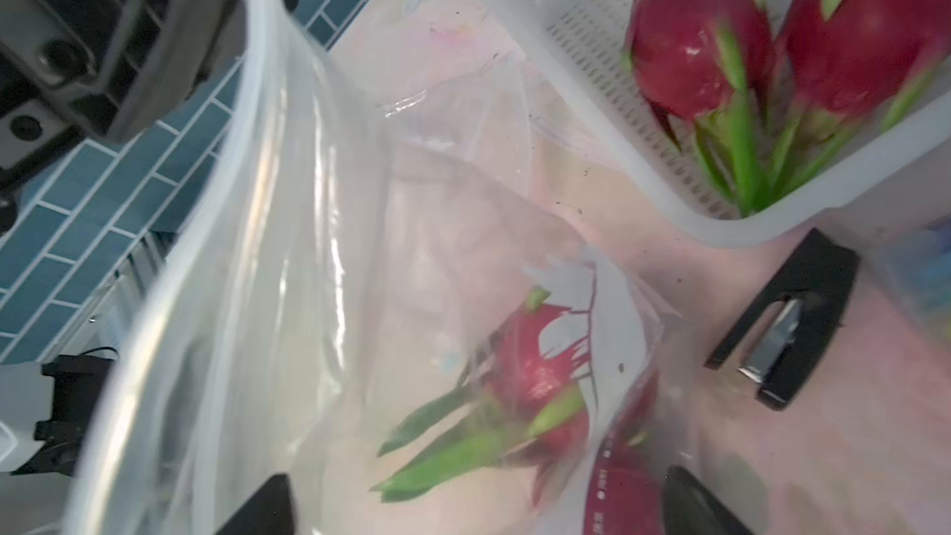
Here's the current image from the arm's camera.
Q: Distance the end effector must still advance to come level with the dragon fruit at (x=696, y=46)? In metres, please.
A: 0.246 metres
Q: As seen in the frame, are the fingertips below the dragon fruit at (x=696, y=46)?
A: yes
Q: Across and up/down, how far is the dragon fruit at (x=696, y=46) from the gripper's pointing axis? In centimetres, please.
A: 14.5 centimetres right, 6.1 centimetres up
